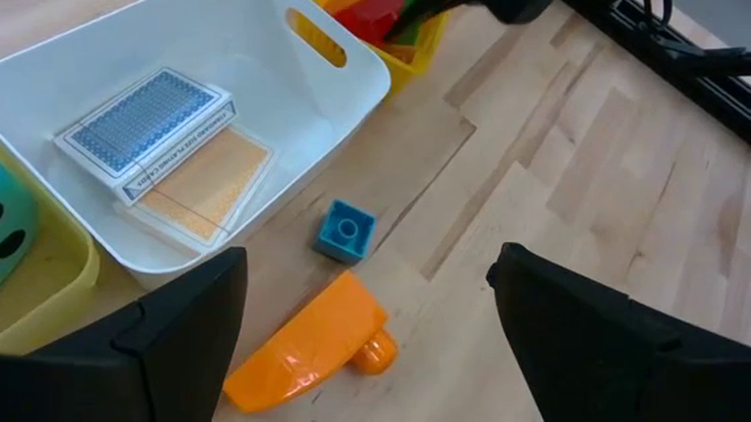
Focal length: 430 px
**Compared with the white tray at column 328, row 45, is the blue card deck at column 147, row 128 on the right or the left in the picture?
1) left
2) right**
1) left

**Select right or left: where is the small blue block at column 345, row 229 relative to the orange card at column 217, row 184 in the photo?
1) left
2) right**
2) right

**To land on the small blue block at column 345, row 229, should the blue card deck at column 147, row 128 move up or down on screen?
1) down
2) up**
1) down

